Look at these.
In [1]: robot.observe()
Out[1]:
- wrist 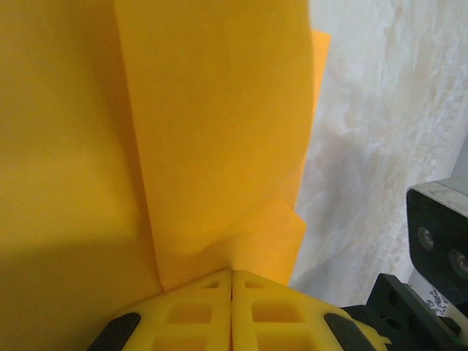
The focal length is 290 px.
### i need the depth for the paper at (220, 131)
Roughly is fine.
It's about 7 centimetres away.

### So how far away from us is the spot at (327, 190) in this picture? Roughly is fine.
Somewhere near 13 centimetres.

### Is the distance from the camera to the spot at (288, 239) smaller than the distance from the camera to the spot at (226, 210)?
no

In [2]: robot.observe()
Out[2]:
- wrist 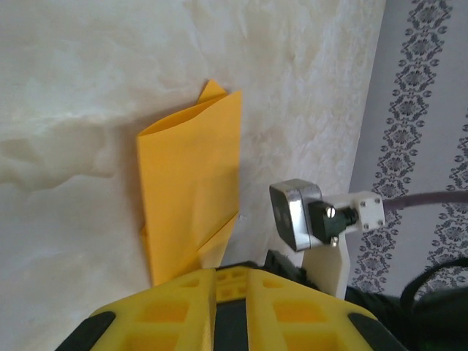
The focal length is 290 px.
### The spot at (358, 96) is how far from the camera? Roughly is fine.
Maybe 51 centimetres.

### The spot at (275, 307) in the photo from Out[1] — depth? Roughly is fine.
About 7 centimetres from the camera.

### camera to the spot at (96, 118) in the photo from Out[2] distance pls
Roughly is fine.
It's about 12 centimetres away.

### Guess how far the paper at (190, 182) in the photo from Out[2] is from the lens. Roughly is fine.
Around 18 centimetres.

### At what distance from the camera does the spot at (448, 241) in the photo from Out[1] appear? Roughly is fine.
The depth is 10 centimetres.

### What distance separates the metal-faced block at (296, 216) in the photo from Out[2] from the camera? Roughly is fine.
The depth is 18 centimetres.

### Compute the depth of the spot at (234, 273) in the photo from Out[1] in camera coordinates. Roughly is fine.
Looks like 9 centimetres.

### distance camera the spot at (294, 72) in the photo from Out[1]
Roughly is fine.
It's about 8 centimetres away.

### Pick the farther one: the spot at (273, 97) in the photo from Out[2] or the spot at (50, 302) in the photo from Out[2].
Farther: the spot at (273, 97) in the photo from Out[2]

